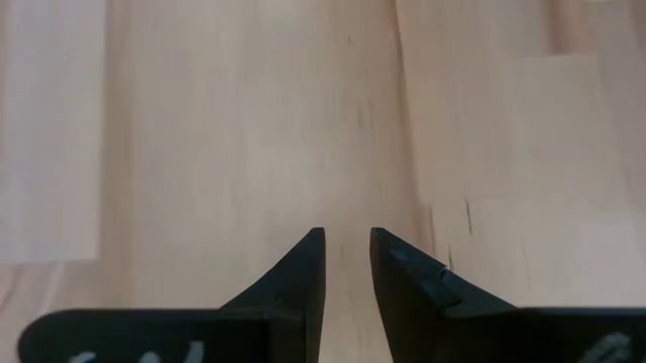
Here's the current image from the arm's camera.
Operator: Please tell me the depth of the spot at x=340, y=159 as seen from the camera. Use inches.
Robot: 5.7
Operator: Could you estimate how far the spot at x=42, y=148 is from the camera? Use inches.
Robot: 5.7
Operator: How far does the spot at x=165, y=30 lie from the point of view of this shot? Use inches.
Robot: 6.0
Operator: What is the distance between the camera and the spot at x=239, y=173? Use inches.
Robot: 5.7
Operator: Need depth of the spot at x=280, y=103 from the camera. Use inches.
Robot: 5.9
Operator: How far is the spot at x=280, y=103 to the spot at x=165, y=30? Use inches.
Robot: 2.6
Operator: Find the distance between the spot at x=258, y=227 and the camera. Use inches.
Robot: 5.5
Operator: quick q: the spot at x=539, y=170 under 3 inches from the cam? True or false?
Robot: False.
